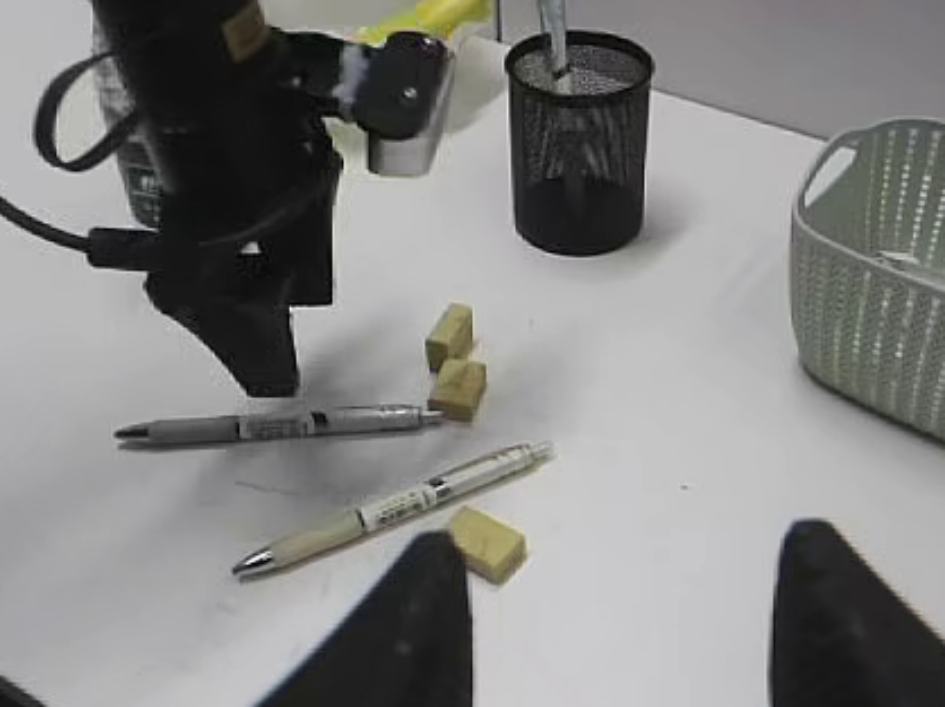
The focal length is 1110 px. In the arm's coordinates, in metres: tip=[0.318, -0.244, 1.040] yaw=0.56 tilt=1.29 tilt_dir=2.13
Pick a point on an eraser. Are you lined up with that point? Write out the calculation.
Eraser: at (493, 547)
Going straight down, the gripper lands: below the image
Gap right in the image ≈ -0.048 m
Gap up in the image ≈ 0.226 m
Image right, in the arm's axes = (cos(yaw), sin(yaw)) = (cos(0.56), sin(0.56)) = (0.847, 0.531)
Image up, in the arm's axes = (-sin(yaw), cos(yaw)) = (-0.531, 0.847)
Move = gap right * image right + gap up * image up = -0.048 * (0.847, 0.531) + 0.226 * (-0.531, 0.847) = (-0.161, 0.166) m
Target = tip + move = (0.318, -0.244) + (-0.161, 0.166) = (0.157, -0.078) m
Length of the move = sqrt((-0.161)^2 + 0.166^2) = 0.231 m
Lined up (within 0.02 m)? 0.231 >= 0.02, so no
